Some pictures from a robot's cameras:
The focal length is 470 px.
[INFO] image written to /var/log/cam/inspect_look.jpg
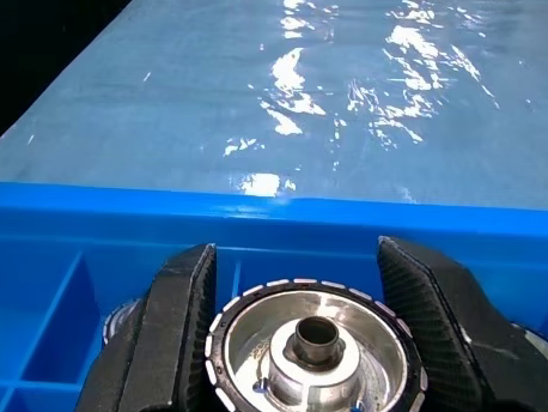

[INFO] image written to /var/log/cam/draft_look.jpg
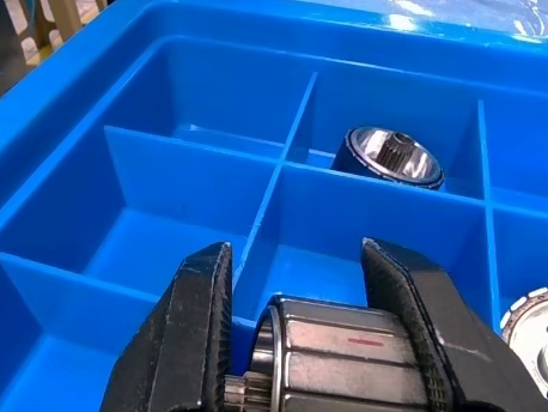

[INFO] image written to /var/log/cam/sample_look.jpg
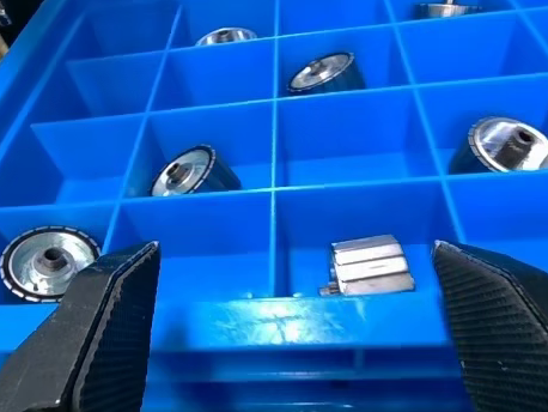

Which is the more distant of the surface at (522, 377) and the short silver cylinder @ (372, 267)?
the short silver cylinder @ (372, 267)
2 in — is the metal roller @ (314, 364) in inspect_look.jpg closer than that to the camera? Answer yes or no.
no
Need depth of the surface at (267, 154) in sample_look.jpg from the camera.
7.8 in
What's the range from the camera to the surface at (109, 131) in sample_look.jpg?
7.5 in
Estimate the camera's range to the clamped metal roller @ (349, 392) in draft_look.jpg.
2.6 in
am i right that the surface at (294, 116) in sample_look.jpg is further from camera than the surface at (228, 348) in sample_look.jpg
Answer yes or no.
yes
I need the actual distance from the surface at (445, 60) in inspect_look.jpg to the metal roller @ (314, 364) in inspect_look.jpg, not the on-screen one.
15.6 in
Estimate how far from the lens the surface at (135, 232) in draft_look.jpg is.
6.2 in
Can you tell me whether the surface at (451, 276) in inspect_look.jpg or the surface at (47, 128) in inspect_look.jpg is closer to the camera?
the surface at (451, 276) in inspect_look.jpg
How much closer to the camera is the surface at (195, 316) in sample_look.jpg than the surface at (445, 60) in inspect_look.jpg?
12.0 in
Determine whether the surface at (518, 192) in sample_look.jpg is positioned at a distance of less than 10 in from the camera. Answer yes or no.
yes
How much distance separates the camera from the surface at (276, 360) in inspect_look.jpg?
2.8 in
